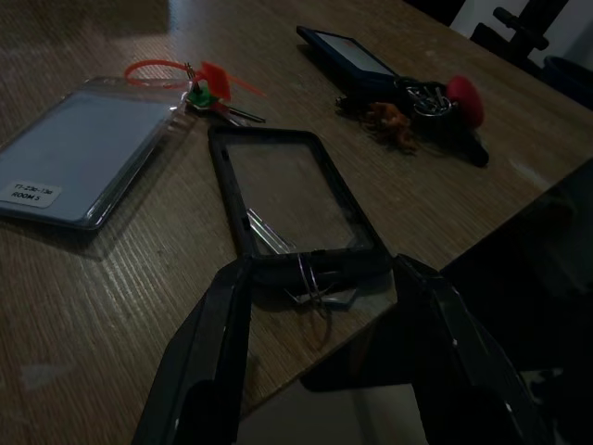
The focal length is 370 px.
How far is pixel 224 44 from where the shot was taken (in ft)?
0.932

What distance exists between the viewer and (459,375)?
0.066 metres

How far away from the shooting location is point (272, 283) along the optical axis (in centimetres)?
14.7

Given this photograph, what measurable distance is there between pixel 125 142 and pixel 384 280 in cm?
13.6

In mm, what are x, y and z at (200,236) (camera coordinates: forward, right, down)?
(160, -41, 5)

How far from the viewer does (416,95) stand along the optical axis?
0.258m

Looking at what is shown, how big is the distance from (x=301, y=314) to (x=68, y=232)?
0.099 m

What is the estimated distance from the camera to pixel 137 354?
123 mm

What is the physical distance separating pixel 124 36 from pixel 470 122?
253 millimetres

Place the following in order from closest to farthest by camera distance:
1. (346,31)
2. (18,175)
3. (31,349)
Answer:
(31,349) → (18,175) → (346,31)

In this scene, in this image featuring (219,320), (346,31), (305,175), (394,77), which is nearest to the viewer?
(219,320)

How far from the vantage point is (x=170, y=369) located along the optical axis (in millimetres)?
69

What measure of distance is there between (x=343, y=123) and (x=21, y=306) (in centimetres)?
20.3

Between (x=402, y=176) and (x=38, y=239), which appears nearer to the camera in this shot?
(x=38, y=239)

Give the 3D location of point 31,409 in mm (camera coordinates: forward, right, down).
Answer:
(107, -76, 53)

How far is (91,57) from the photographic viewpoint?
0.229m

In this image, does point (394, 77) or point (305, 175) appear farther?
point (394, 77)

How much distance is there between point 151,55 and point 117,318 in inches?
7.54

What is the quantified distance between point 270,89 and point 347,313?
0.171 meters

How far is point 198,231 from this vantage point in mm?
162

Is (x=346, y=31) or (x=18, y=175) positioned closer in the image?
(x=18, y=175)

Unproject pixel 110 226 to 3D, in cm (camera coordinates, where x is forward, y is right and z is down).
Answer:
(15.3, -7.6, 0.1)

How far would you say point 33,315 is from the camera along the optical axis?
12.3cm
